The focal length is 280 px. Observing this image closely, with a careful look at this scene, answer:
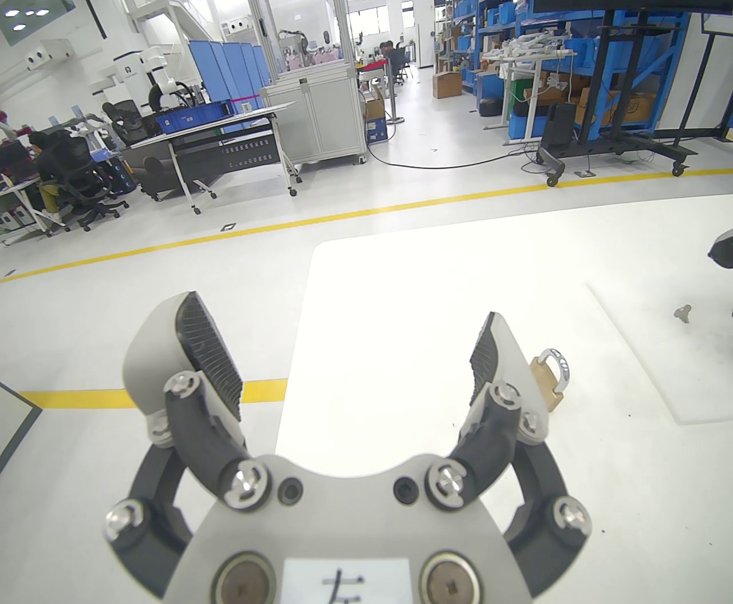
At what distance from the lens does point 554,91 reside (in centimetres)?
245.2

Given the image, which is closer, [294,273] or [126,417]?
[126,417]

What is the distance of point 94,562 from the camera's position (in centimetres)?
82.6

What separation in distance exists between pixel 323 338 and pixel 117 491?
50.99 inches

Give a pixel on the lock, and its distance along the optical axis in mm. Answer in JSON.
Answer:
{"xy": [546, 380], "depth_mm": 251}

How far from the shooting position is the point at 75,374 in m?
1.464

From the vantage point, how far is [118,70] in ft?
9.386

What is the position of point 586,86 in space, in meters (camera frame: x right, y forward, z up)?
(2.100, 2.281, 1.965)

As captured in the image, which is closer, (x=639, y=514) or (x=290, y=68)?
(x=639, y=514)

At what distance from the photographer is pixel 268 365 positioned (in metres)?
1.289

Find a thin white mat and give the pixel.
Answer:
(658, 365)

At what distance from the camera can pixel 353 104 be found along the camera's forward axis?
2.710 m

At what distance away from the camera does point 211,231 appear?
7.998ft

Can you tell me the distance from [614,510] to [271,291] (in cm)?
165.7

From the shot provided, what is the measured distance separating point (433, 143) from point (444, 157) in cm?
53.8

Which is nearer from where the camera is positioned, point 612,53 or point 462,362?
point 462,362

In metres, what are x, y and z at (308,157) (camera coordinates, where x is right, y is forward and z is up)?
(-0.534, 3.053, 1.624)

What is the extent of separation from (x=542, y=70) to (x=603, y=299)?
3.562 metres

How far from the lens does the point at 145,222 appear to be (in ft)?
9.685
